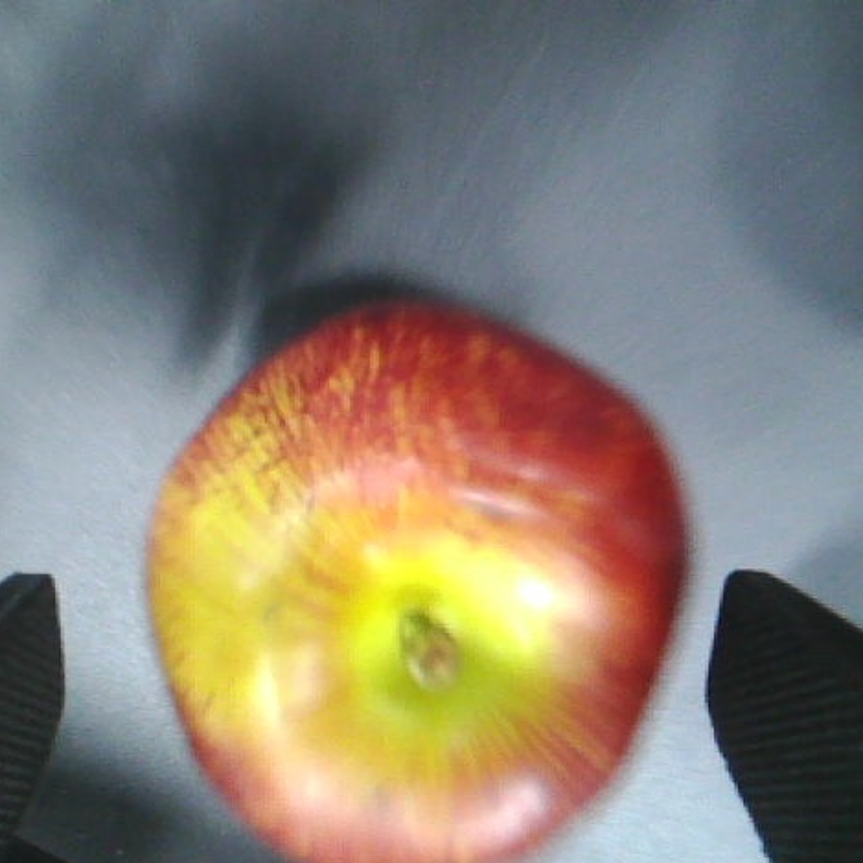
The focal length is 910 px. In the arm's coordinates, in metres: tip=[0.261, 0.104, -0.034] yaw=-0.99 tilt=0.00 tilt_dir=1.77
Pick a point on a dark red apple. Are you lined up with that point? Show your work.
Dark red apple: at (418, 679)
Spot straight below the gripper: (391, 637)
Gap right in the picture ≈ 0.003 m
Gap up in the picture ≈ 0.003 m
Picture right, in the arm's axes = (cos(yaw), sin(yaw)) = (cos(-0.99), sin(-0.99)) = (0.549, -0.836)
Picture up, in the arm's axes = (-sin(yaw), cos(yaw)) = (0.836, 0.549)
Move = gap right × picture right + gap up × picture up = 0.003 × (0.549, -0.836) + 0.003 × (0.836, 0.549) = (0.004, -0.001) m
New position = tip + move = (0.261, 0.104) + (0.004, -0.001) = (0.265, 0.103) m
Distance to move = √(0.004² + (-0.001)²) = 0.004 m
Lined up (within 0.02 m)? 0.004 < 0.02, so yes
